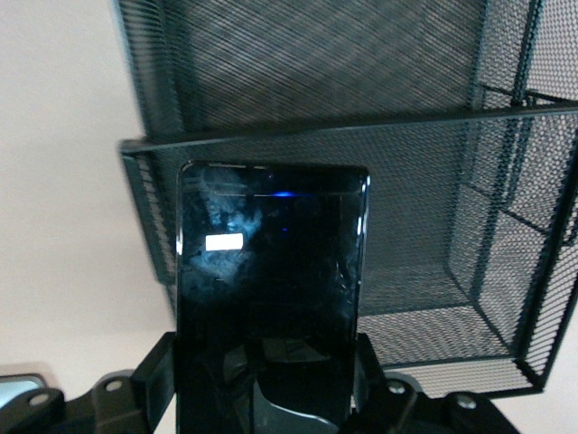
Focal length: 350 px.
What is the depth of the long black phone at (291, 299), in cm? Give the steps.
Real size ≈ 6.8 cm
Opposite edges: (177, 296), (358, 302)
Size in the image = sqrt((358 - 177)^2 + (302 - 296)^2) = 181 px
Depth = focal length * real size / size in the image = 350 * 6.8 / 181 = 13.1 cm
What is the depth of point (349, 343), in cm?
13.4
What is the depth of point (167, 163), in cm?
17.6
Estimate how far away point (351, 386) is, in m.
0.14
